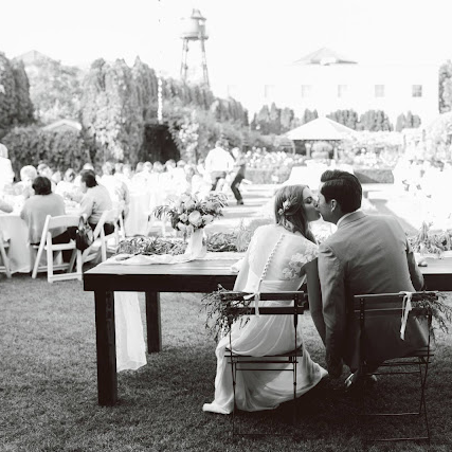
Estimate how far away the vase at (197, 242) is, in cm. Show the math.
Opposite edges: (195, 229), (195, 259)
Actual span ~ 18.9 cm
Apparent span = 259 - 229 = 30 px
Focal length ~ 720 px
Depth = focal length * actual span / apparent span = 720 * 18.9 / 30 = 453.6 cm
